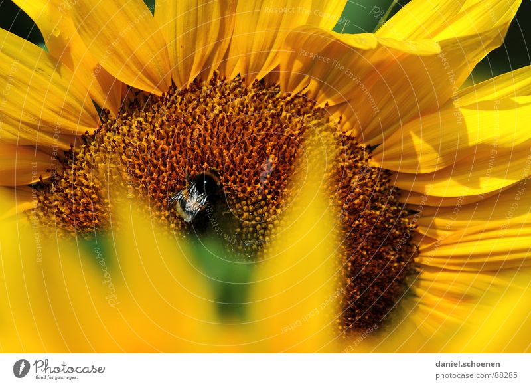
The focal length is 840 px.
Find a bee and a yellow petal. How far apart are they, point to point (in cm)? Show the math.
Bee: pixel (196, 194), depth ≈ 21.8 cm
Yellow petal: pixel (299, 277), depth ≈ 21.1 cm
Difference across the image ≈ 3.4 cm
Depth difference = 21.8 - 21.1 = 0.7 cm
Straight-line distance = √(difference across the image² + depth difference²) = √(3.4² + 0.7²) = 3.5 cm
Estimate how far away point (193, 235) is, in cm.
23.0
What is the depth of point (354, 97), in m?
0.238
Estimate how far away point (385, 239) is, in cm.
24.6
